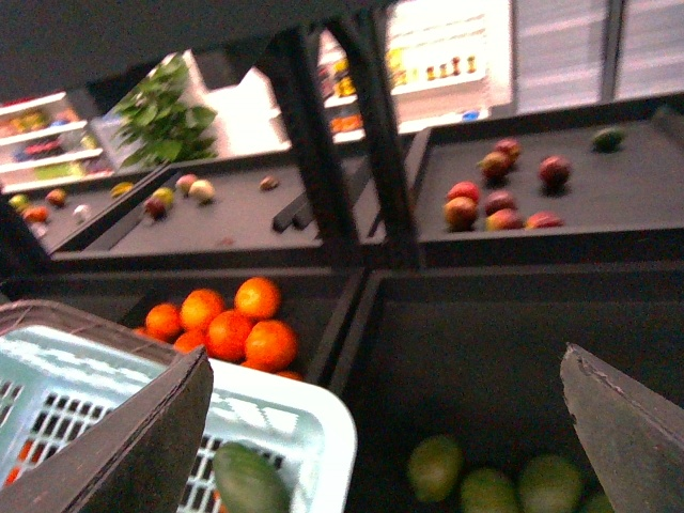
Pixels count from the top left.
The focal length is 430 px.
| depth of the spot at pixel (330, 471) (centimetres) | 26.8 |
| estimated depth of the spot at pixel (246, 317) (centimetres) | 89.6 |
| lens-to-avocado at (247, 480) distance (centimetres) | 34.0 |
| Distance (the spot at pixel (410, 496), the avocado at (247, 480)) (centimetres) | 29.0 |
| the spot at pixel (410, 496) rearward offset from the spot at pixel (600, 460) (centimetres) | 45.5 |
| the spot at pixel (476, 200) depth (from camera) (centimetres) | 108.8 |
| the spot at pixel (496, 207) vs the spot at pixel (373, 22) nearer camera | spot at pixel (373, 22) |
